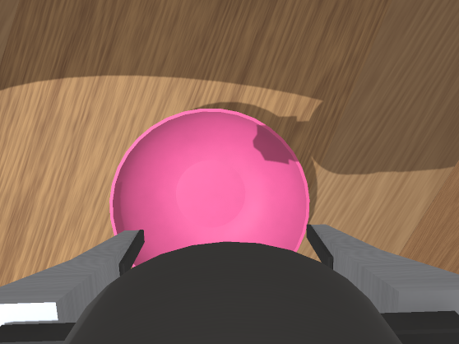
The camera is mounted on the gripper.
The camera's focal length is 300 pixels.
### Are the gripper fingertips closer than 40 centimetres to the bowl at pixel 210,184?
Yes.

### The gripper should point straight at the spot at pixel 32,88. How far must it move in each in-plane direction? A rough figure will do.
21 centimetres left / 7 centimetres up.

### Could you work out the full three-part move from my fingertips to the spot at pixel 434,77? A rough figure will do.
24 centimetres right / 8 centimetres up / 23 centimetres forward.

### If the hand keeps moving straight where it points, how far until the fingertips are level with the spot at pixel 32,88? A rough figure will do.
Approximately 21 centimetres.

